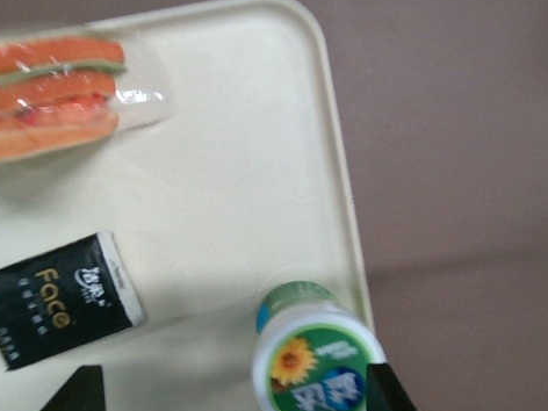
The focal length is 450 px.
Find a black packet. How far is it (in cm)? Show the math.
Position in the image: (57, 301)
Opposite edges: (41, 254), (76, 347)
Size in pixels = sqrt((76 - 41)^2 + (347 - 254)^2) = 99 px
Actual size: about 5.2 cm
Distance from the camera = focal length * actual size / size in pixels = 450 * 5.2 / 99 = 23.6 cm
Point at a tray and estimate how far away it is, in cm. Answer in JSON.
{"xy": [224, 202], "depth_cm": 26.0}
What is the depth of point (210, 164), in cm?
25.9
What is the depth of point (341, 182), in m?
0.259
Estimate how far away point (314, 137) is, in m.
0.259
